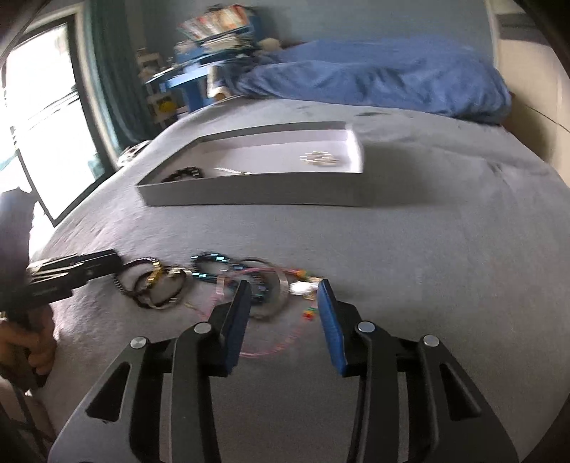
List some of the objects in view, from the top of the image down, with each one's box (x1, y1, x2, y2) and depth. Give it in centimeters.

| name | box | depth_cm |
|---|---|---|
| blue desk | [160, 61, 222, 112] | 125.2 |
| gray shallow box | [137, 122, 363, 206] | 30.6 |
| silver hair clip | [300, 151, 340, 166] | 28.4 |
| black beaded bracelet | [161, 166, 203, 183] | 31.6 |
| black beaded bracelet | [113, 257, 163, 298] | 18.3 |
| silver bangle bracelet | [216, 257, 289, 320] | 14.1 |

